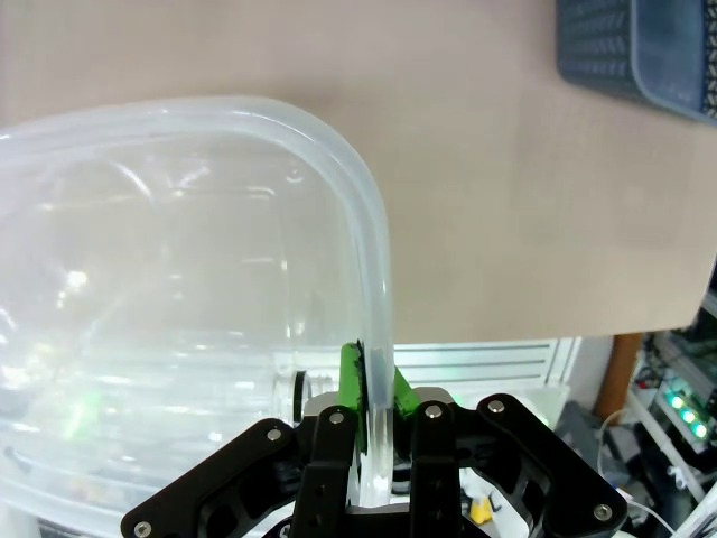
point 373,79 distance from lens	30.0 cm
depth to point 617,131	32.0 cm
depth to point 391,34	28.5 cm
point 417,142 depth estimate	32.4 cm
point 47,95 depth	28.0 cm
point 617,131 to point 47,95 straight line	55.2 cm
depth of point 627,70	19.7 cm
